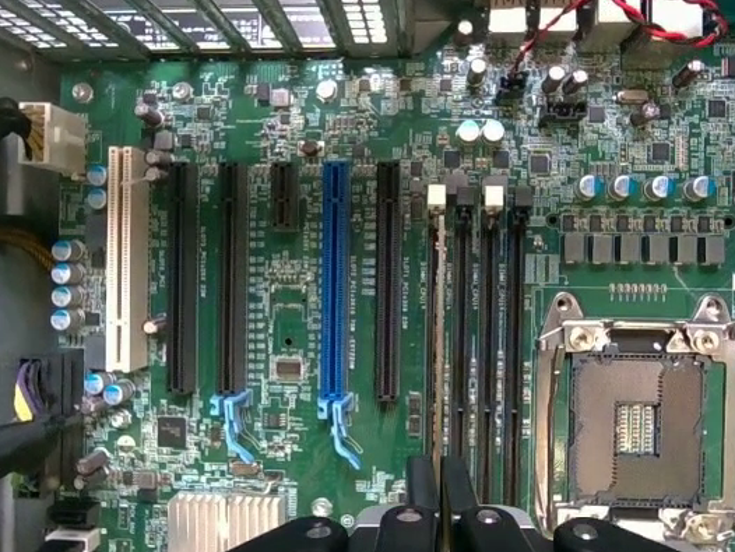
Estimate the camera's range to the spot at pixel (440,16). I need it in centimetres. Estimated at 21.1 cm.
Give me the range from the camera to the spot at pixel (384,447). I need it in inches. The camera is 8.6 in from the spot at pixel (384,447).
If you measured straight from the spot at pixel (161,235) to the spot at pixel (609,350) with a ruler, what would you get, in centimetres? Just about 18.3 cm.
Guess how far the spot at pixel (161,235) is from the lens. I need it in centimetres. Somewhere near 22.6 cm.
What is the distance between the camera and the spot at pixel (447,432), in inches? Looks like 8.4 in.
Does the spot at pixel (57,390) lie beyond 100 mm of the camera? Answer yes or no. yes
